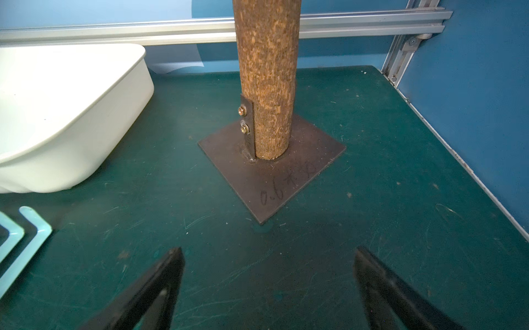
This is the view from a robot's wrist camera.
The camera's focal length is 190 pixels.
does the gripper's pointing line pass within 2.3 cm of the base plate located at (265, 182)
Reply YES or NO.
NO
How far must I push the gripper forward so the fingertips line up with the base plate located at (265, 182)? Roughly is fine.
12 cm
